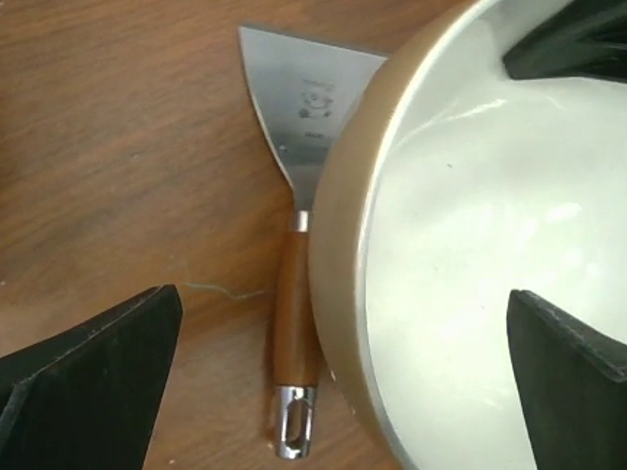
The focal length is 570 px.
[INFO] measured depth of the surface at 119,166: 28.8 centimeters
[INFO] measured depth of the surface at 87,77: 28.5 centimeters
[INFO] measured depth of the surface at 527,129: 24.0 centimeters
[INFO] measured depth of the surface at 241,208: 30.3 centimeters
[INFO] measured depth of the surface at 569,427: 10.1 centimeters
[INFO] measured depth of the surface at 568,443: 10.2 centimeters
